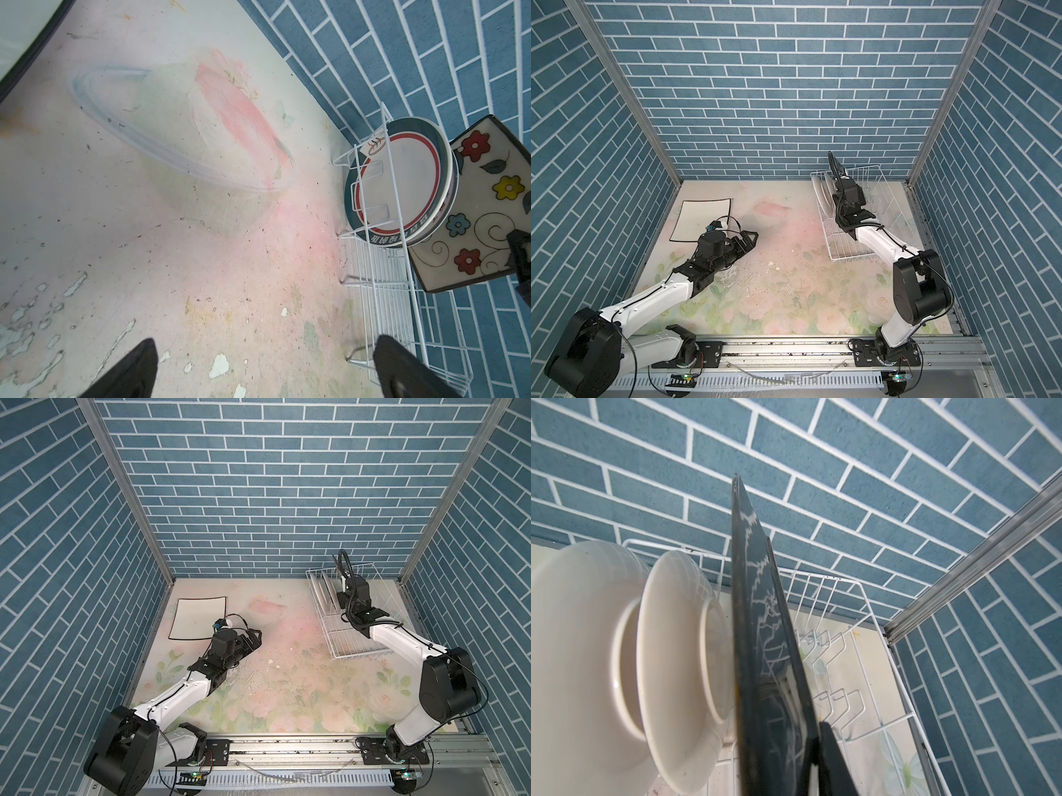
### Is it the case that the square flowered plate @ (493, 206) is closer to the camera than the point at (68, 385)? (Y/N)
N

### Is it the case that the point at (530, 346) is closer to the camera than the point at (247, 190)? (Y/N)
N

### Is it the case that the point at (468, 102) is closer to the camera than the point at (160, 182)? (Y/N)
N

### Distance from camera to the point at (43, 35): does it exceed 8 centimetres? (Y/N)
Y

### Find the depth of the point at (129, 336).
It's about 15.9 centimetres away.

### Distance from the square flowered plate @ (493, 206) to the point at (68, 385)?
The distance is about 48.7 centimetres.

### What's the spatial distance between the point at (468, 102) and the point at (247, 190)?
Straight line: 49.8 centimetres.

